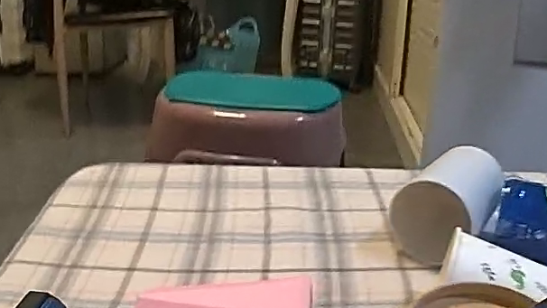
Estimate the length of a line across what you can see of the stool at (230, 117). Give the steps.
Physical span ≈ 32.0 cm
Edge pixels: (153, 115), (342, 120)
Span in pixels = √((342 − 153)² + (120 − 115)²) = 189 px
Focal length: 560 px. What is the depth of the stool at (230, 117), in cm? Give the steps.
Depth = focal length × physical span ÷ span in pixels = 560 × 32.0 ÷ 189 = 94.8 cm
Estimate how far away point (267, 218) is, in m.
0.482
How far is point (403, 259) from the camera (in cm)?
43.1
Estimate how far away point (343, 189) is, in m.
0.541
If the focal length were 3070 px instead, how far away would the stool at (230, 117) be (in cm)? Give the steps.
Depth = focal length × physical span ÷ span in pixels = 3070 × 32.0 ÷ 189 = 519.8 cm
